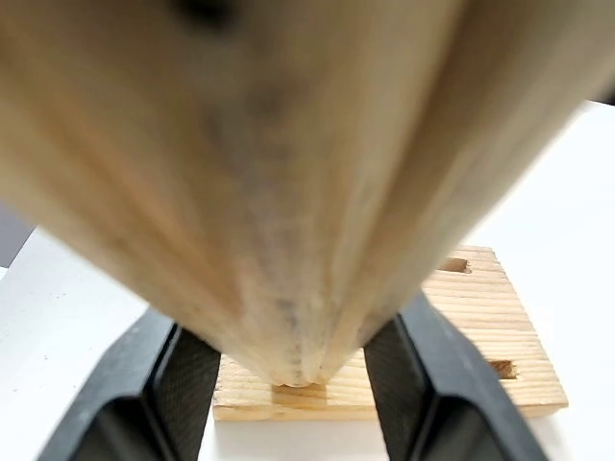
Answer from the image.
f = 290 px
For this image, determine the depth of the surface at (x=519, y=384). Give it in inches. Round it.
6 inches
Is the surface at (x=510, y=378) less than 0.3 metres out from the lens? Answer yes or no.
yes
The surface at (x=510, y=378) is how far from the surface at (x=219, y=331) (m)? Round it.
0.16 metres
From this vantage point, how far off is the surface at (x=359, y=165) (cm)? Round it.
4 centimetres
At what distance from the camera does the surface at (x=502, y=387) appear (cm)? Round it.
5 centimetres
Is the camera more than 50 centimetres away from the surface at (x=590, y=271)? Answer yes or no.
no
